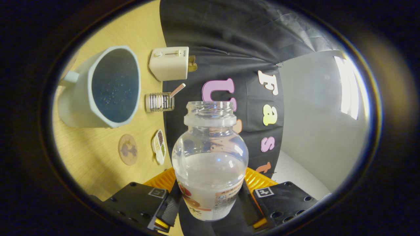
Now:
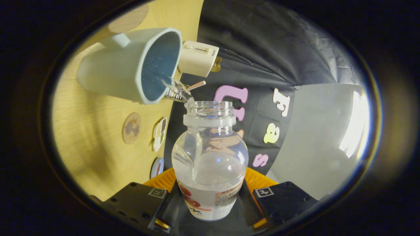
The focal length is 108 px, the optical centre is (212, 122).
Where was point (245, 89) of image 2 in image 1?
[229, 79]
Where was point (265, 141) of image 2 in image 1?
[266, 123]
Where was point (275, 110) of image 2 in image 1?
[265, 91]
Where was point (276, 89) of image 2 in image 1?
[259, 71]
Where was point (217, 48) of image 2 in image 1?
[187, 48]
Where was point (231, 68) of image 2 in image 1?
[208, 63]
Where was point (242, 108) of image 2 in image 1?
[232, 99]
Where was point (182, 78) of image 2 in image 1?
[164, 87]
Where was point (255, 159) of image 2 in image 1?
[262, 144]
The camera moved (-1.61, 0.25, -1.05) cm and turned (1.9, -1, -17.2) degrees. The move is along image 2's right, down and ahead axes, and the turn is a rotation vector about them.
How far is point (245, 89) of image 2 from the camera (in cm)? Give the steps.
Same point in image 1: (229, 79)
Lens distortion: too large to triangulate
Depth ≈ 90.7 cm
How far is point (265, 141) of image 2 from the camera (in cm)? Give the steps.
Same point in image 1: (266, 123)
Lens distortion: too large to triangulate
Depth ≈ 106.5 cm
